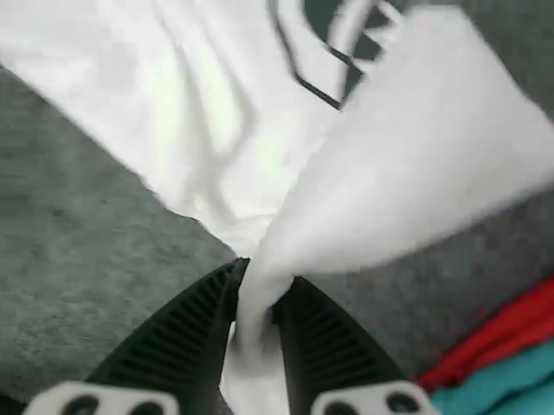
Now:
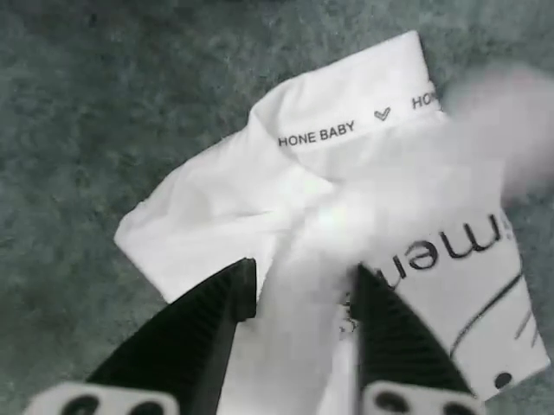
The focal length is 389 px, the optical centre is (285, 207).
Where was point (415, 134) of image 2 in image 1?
out of view
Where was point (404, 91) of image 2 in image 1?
out of view
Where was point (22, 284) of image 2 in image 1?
out of view
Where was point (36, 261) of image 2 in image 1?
out of view
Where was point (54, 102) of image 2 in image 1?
out of view
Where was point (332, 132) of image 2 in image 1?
out of view
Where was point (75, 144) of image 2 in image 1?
out of view
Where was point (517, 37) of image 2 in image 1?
out of view
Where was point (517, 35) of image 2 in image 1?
out of view
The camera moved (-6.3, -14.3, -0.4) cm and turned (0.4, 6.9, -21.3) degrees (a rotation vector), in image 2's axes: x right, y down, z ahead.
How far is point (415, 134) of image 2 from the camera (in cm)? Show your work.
Same point in image 1: out of view, so can't triangulate
Estimated depth ≈ 14.3 cm
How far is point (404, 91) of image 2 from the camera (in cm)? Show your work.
Same point in image 1: out of view, so can't triangulate
Estimated depth ≈ 13.8 cm
